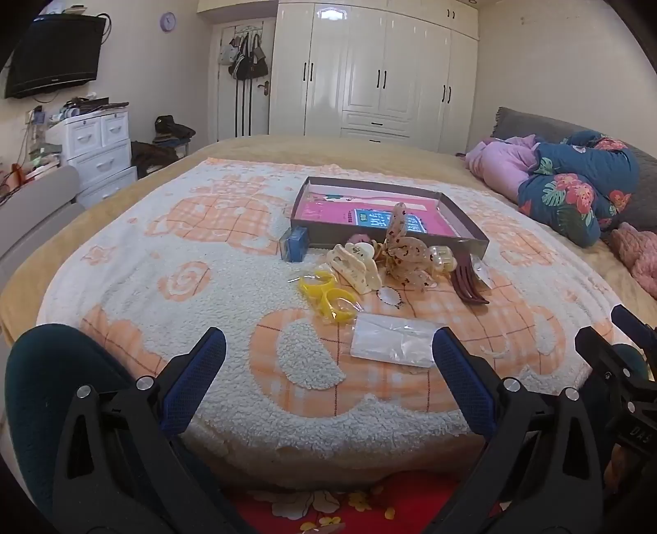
Q: nearer the camera? the spot at pixel 203,318 or the spot at pixel 267,394
A: the spot at pixel 267,394
Q: I need to know if the spot at pixel 381,210 is closer than 300mm to the camera. Reply YES or NO.
A: NO
Q: What distance separates the spot at pixel 203,318 from the spot at pixel 267,394?
A: approx. 95mm
Q: At what distance from the camera does the spot at pixel 326,112 appear?
A: approx. 2404mm
Q: What's the z-distance of the spot at pixel 464,63 from the camera?
A: approx. 1967mm
Q: What's the distance between the spot at pixel 255,461 and the spot at pixel 381,210?
A: approx. 444mm
